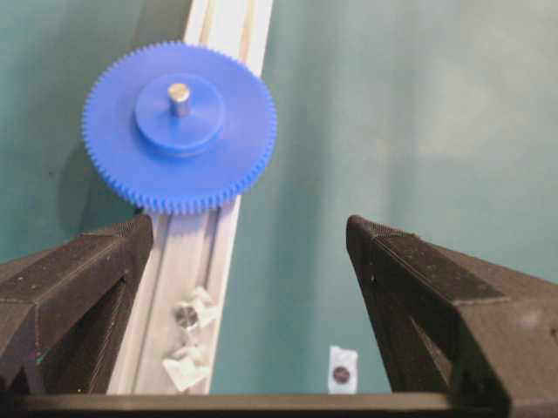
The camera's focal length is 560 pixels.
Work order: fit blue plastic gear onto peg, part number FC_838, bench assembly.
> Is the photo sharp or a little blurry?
The photo is a little soft and blurry.
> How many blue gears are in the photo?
There is one blue gear.
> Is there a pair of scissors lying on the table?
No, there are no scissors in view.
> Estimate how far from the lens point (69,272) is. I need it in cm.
I'd say 11.5 cm.
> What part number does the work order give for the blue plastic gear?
FC_838
